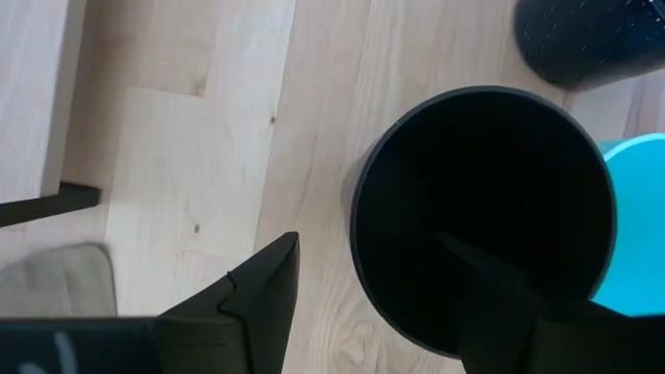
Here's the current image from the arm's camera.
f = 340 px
1. For someone facing the camera, would it be right to tell them the dark cup seen at 483,171 is on their right compared to the light blue mug seen at 631,290?
yes
2. Suppose someone at the camera is told the light blue mug seen at 631,290 is rightward of the dark cup seen at 483,171. Were they told the truth?
yes
